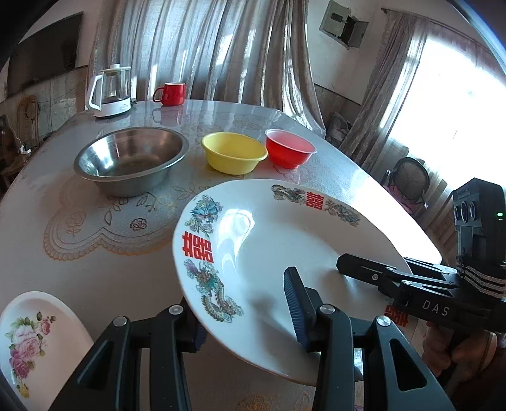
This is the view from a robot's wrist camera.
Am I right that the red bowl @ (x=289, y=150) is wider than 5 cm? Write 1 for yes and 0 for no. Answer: 1
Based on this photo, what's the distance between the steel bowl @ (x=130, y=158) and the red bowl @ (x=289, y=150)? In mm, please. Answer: About 283 mm
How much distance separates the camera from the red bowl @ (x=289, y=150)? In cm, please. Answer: About 34.5 cm
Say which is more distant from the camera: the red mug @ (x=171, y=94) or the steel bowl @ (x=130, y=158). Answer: The red mug
